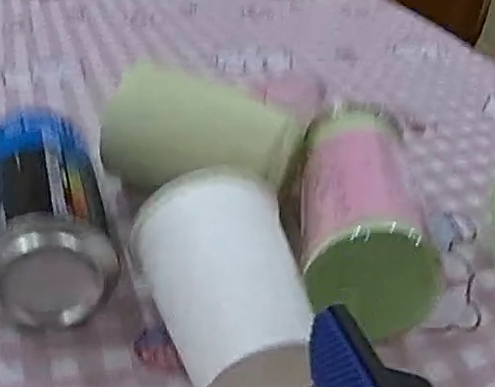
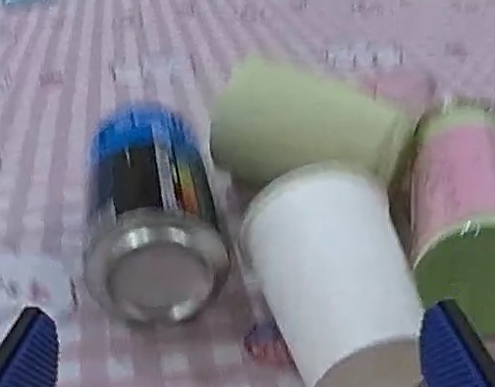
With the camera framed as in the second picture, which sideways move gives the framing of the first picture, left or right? Right
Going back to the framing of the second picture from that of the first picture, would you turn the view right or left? Left
